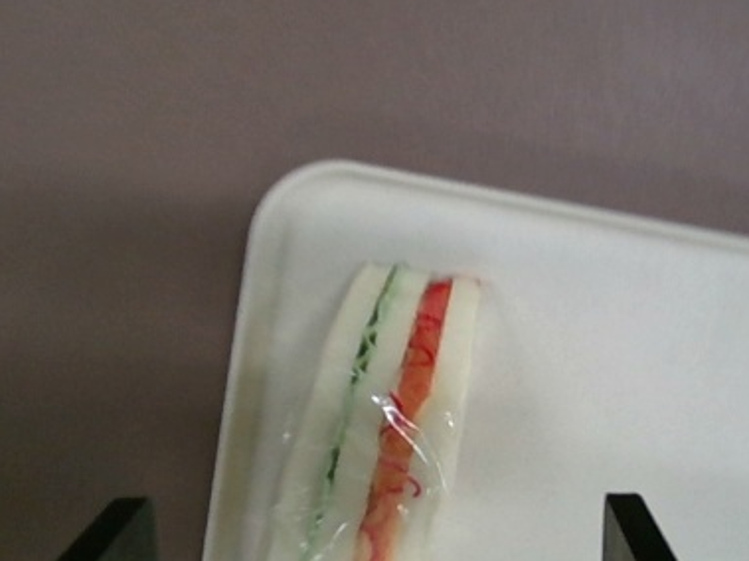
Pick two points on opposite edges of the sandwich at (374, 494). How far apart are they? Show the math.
Real size ≈ 5.3 cm
Edges: (283, 473), (437, 509)
Size in the image = √((437 − 283)² + (509 − 473)²) = 158 px
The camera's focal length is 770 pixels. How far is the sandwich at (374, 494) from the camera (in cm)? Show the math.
Distance = focal length × real size ÷ size in the image = 770 × 5.3 ÷ 158 = 25.8 cm
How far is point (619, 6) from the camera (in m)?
0.293
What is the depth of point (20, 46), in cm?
29.3
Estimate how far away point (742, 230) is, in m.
0.304
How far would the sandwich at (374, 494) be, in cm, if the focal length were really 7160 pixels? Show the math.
Distance = focal length × real size ÷ size in the image = 7160 × 5.3 ÷ 158 = 240.2 cm
